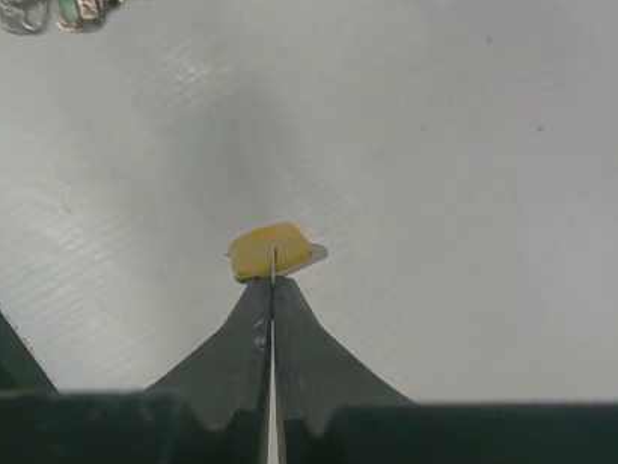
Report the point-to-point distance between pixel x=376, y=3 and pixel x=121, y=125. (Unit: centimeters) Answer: Approx. 12.5 centimetres.
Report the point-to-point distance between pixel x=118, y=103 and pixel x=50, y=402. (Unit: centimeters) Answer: Approx. 23.7 centimetres.
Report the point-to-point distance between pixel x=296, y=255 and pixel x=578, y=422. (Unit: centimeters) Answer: Approx. 12.4 centimetres.
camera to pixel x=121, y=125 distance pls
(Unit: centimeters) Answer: Approx. 25.2 centimetres.
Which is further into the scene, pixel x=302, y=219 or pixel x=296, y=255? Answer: Pixel x=302, y=219.
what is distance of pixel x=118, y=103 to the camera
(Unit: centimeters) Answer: Approx. 25.0 centimetres.
